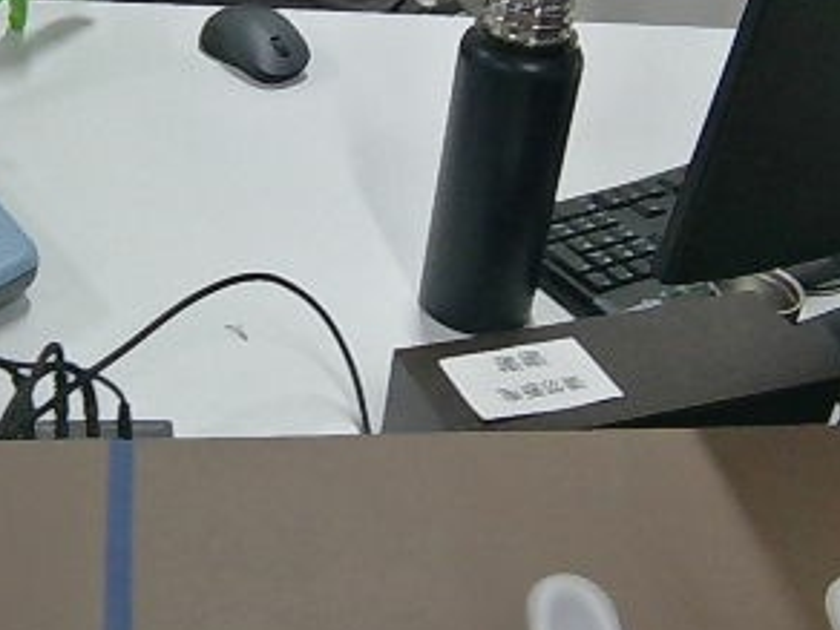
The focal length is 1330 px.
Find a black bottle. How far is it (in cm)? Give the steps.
Location: (522, 58)
Edges: (448, 132), (561, 151)
Span in pixels = sqrt((561 - 448)^2 + (151 - 132)^2) = 115 px
Real span: about 6.4 cm
Depth = focal length * real span / span in pixels = 1330 * 6.4 / 115 = 74.0 cm
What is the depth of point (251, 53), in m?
1.070
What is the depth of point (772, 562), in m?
0.518
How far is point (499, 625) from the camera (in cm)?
47.5
